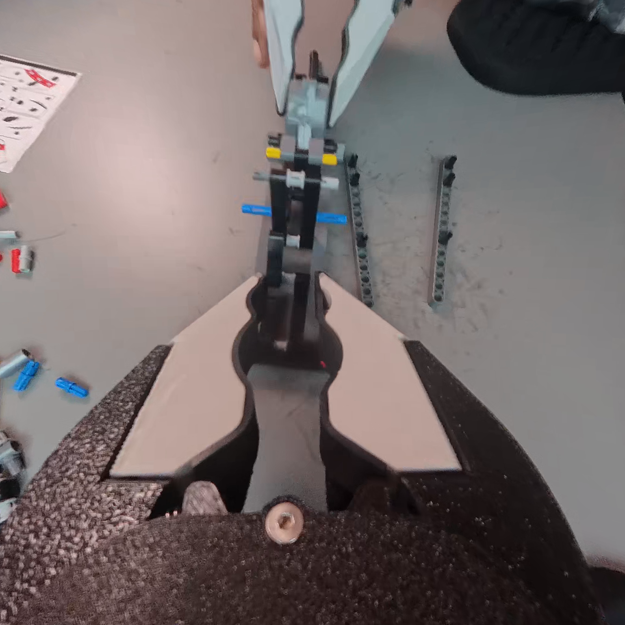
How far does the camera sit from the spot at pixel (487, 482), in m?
0.063 m
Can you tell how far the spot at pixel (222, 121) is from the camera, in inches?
9.7 in
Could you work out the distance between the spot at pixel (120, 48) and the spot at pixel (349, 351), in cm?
33.7 cm
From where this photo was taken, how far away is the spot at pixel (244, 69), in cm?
27.0 cm
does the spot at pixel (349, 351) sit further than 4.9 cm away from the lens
Yes
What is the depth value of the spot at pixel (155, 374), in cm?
8.3 cm
